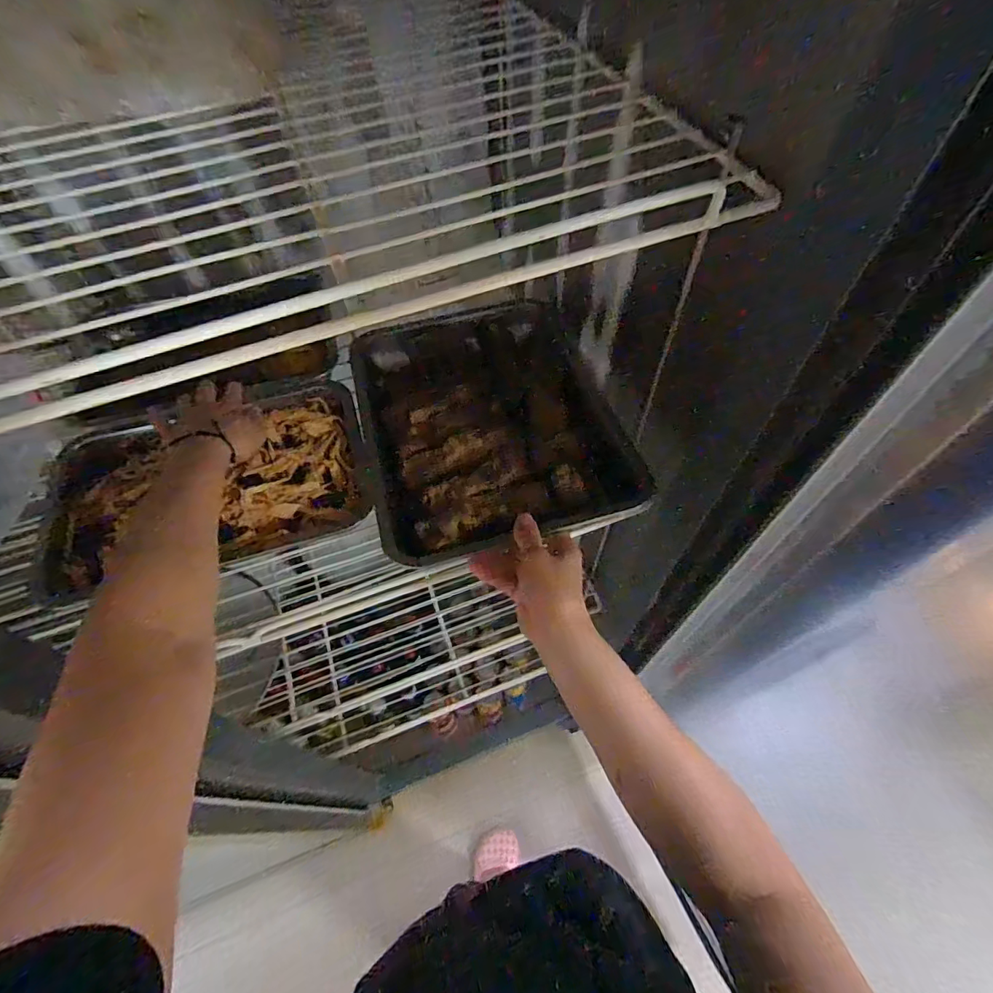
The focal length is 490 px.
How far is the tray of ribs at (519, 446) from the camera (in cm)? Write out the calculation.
Edges: (380, 540), (654, 479)
True size ≈ 31.1 cm
Apparent size = √((654 − 380)² + (540 − 479)²) = 281 px
Distance = focal length × true size ÷ apparent size = 490 × 31.1 ÷ 281 = 54.2 cm
